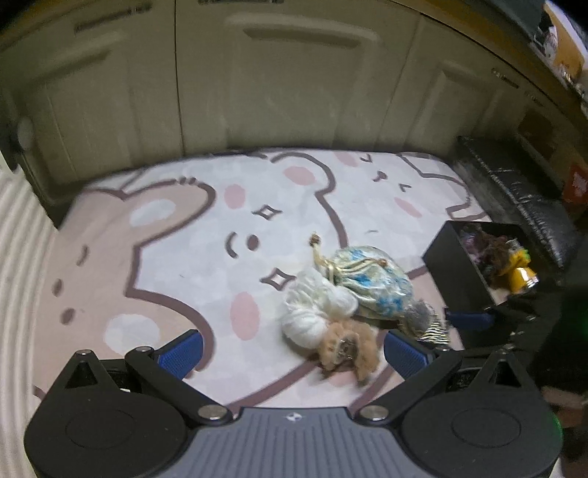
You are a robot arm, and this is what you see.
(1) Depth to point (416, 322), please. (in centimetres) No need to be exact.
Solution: Estimated at 23 cm.
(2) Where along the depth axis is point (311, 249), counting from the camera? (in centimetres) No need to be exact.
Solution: It's about 32 cm away.
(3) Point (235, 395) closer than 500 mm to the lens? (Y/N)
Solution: Y
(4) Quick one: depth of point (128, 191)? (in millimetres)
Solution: It's 337 mm away.
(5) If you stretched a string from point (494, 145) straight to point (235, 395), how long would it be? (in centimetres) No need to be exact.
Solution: Around 70 cm.
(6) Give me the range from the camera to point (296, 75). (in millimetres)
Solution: It's roughly 330 mm from the lens.
